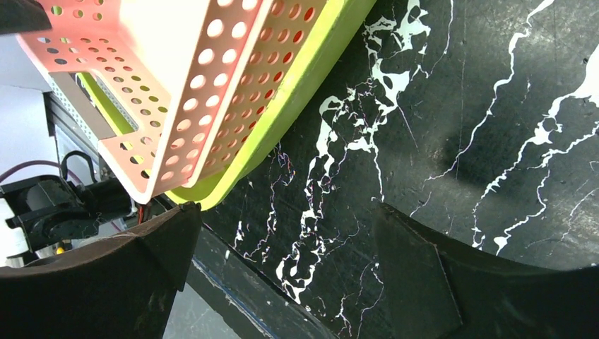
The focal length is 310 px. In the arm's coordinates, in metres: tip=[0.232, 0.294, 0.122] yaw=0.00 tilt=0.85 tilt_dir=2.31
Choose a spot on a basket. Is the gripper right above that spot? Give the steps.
Basket: pixel (302, 25)
Where the gripper would land: (374, 164)
Gap right in the picture ~ -0.027 m
Gap up in the picture ~ 0.092 m
Picture right, in the arm's axes = (cos(yaw), sin(yaw)) = (cos(0.00), sin(0.00)) = (1.000, 0.000)
Picture up, in the arm's axes = (-sin(yaw), cos(yaw)) = (0.000, 1.000)
Move = gap right * picture right + gap up * picture up = -0.027 * (1.000, 0.000) + 0.092 * (0.000, 1.000) = (-0.027, 0.092) m
Target = tip + move = (0.232, 0.294) + (-0.027, 0.092) = (0.205, 0.386) m
Length of the move = sqrt((-0.027)**2 + 0.092**2) = 0.096 m
Lined up (within 0.02 m)? 0.096 >= 0.02, so no
